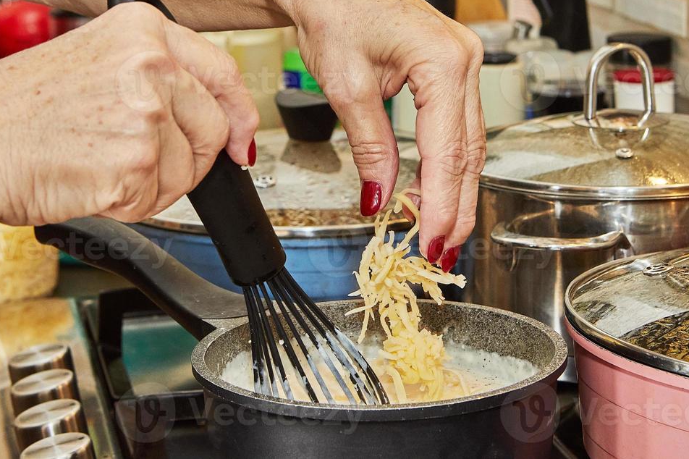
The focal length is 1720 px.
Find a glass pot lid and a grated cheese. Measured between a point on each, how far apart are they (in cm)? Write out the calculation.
Glass pot lid: at (632, 150), depth ≈ 109.4 cm
Grated cheese: at (403, 308), depth ≈ 99.2 cm
Gap across the image ≈ 17.1 cm
Depth gap = 109.4 − 99.2 = 10.2 cm
Distance = √(gap across the image² + depth gap²) = √(17.1² + 10.2²) = 19.9 cm
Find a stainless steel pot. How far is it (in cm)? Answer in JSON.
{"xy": [610, 193], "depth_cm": 104.5}
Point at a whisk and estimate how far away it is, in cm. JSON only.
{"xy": [270, 282], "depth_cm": 95.5}
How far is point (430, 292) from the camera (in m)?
1.018
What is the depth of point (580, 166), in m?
1.080
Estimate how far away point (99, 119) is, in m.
0.840
